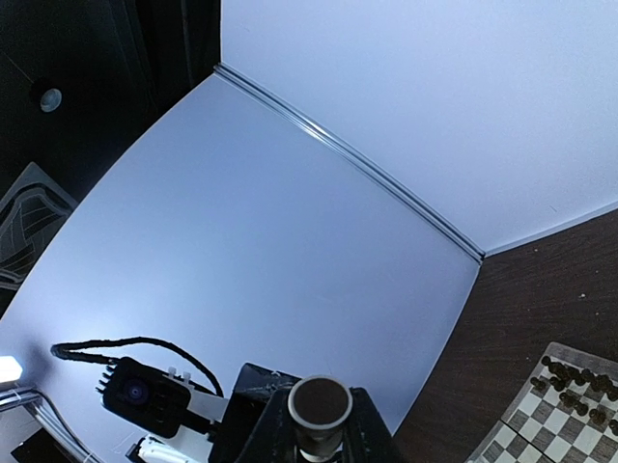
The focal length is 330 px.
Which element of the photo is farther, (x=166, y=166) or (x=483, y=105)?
(x=166, y=166)

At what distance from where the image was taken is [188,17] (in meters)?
2.009

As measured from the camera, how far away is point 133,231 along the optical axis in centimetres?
68.4

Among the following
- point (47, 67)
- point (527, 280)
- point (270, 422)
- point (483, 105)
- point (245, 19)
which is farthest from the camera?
point (47, 67)

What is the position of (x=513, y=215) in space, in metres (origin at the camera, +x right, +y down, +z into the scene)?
(0.466, -0.031, 0.668)

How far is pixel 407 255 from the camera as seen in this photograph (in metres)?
0.826

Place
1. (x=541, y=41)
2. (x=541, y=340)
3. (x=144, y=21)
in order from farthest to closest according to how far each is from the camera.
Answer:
(x=144, y=21) > (x=541, y=340) > (x=541, y=41)

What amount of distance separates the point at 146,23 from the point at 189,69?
1.914 ft

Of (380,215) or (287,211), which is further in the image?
(380,215)

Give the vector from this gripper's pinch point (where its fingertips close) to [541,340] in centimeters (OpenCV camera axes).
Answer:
(38.4, 13.6, 34.7)

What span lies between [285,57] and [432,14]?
0.395m

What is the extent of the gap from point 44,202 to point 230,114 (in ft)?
6.123

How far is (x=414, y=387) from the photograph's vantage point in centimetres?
70.7

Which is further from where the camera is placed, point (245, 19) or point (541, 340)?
point (245, 19)

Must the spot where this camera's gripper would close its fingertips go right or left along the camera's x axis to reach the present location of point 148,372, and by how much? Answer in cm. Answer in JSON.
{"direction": "left", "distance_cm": 10.0}

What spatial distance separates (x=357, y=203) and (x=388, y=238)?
121 millimetres

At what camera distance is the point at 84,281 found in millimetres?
621

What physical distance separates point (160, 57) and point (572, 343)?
326.8 cm

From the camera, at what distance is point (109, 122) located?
2.147 m

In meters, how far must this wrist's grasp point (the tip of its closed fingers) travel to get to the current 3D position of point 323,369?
0.654

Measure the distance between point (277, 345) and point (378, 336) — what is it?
0.783 feet

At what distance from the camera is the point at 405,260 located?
2.688 ft

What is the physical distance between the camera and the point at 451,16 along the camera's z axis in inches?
16.41

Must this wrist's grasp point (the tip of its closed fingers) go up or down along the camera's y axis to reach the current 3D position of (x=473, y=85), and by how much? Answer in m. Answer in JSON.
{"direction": "up", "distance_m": 0.308}

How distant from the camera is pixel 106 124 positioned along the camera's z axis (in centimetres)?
213.0

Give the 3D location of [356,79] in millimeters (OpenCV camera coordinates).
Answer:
(94, -323, 656)

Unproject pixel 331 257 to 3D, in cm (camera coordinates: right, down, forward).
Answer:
(4.3, 6.8, 77.7)
